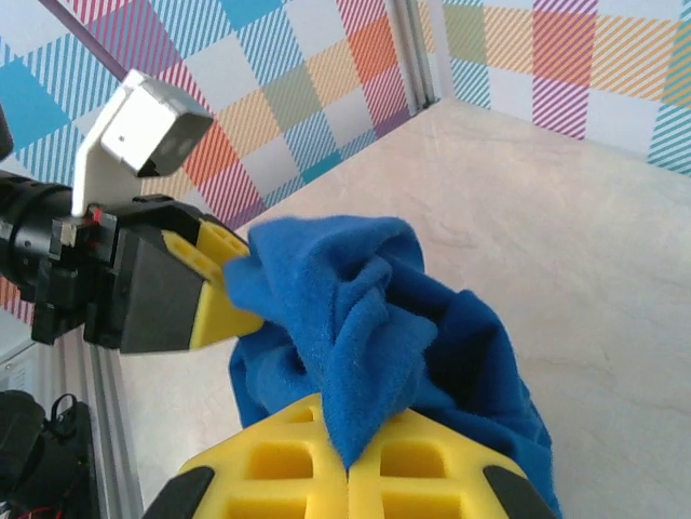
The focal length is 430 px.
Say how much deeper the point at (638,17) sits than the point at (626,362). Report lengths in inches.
2.8

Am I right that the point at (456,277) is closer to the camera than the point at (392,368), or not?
no

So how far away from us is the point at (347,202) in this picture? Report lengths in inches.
26.2

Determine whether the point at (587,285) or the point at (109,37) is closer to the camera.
point at (587,285)

